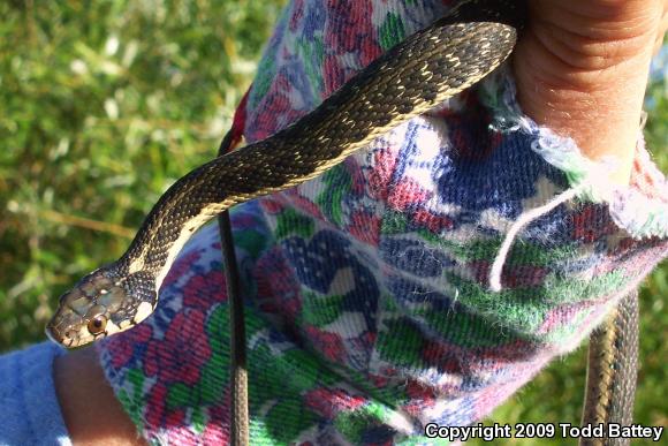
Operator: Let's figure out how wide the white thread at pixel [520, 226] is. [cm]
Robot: ~0.2 cm.
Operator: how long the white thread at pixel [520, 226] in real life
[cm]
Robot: ~3.6 cm.
